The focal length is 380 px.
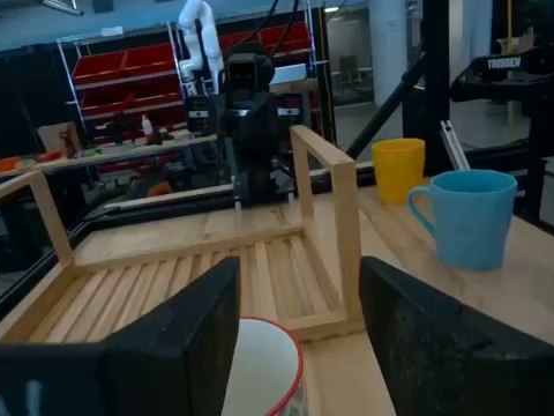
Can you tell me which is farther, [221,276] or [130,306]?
[130,306]

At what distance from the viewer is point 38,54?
3815mm

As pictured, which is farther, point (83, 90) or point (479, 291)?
point (83, 90)

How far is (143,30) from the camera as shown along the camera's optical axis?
392.7 centimetres

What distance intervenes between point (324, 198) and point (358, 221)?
0.40 m

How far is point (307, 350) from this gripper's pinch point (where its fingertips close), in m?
0.27

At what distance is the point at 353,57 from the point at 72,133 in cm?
302.3

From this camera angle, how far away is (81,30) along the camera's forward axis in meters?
3.97

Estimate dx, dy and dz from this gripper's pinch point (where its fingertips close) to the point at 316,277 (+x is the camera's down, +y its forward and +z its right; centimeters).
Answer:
(6.6, 35.4, 4.0)

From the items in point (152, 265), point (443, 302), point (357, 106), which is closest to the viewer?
point (443, 302)

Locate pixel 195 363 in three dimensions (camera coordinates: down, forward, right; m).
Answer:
(0.026, 0.061, -0.013)

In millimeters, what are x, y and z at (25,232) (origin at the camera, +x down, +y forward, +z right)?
(194, 2878, -1967)

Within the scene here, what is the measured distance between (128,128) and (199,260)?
10.617 feet

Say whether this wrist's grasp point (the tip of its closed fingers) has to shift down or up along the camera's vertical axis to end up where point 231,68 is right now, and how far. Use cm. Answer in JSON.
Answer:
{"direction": "up", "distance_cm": 23.7}

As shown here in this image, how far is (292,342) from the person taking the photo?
20.9cm

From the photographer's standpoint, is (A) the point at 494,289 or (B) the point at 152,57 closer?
(A) the point at 494,289

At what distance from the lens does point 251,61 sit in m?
0.56

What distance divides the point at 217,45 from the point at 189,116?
7.065 ft

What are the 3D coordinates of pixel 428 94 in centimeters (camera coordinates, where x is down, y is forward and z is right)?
(-22.3, 73.5, 29.7)

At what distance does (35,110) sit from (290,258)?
430.9 centimetres

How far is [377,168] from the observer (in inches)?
26.35

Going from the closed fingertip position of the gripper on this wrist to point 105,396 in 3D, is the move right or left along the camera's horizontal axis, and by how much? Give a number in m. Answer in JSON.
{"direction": "left", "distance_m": 0.025}

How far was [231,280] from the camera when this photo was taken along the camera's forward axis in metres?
0.09

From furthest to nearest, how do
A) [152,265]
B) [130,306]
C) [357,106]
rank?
[357,106] > [152,265] > [130,306]

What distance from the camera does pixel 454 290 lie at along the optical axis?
15.90 inches

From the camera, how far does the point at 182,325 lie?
0.07 m

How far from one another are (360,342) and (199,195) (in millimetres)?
572
